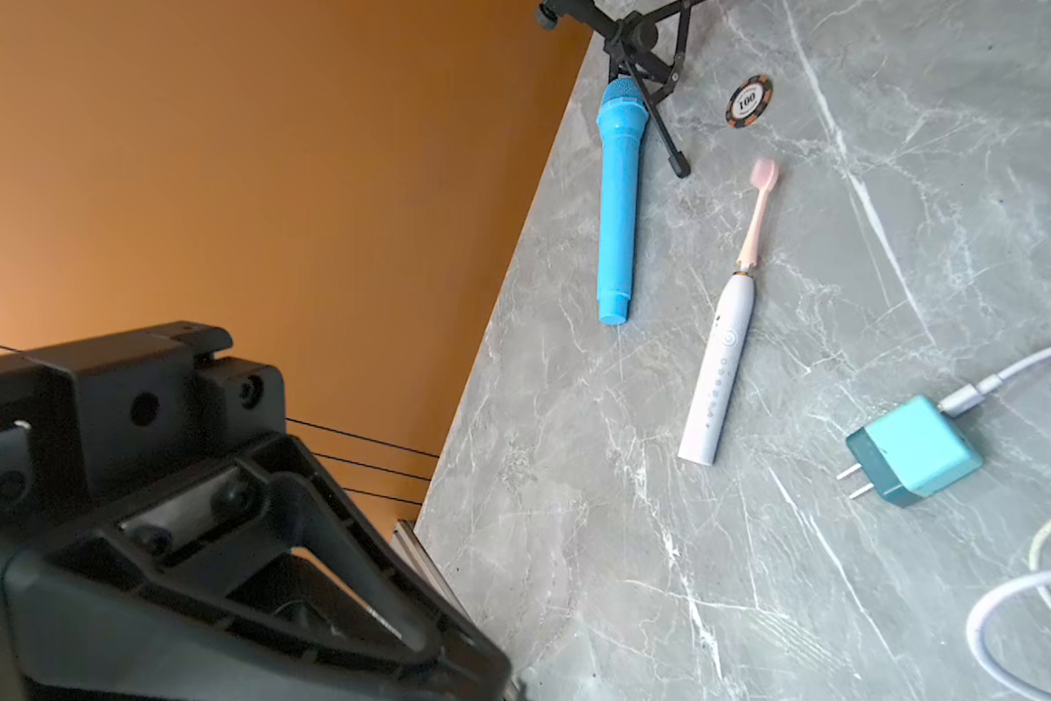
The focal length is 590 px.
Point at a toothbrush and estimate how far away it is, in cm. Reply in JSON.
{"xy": [700, 434], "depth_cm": 43.2}
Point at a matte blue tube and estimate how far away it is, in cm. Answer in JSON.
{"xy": [619, 107], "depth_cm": 56.5}
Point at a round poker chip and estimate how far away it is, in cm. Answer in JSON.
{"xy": [753, 96], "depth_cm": 48.4}
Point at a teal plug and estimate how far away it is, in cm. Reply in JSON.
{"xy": [915, 455], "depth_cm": 30.8}
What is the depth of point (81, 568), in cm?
10.5
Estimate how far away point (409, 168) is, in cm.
72.7
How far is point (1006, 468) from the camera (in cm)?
29.7
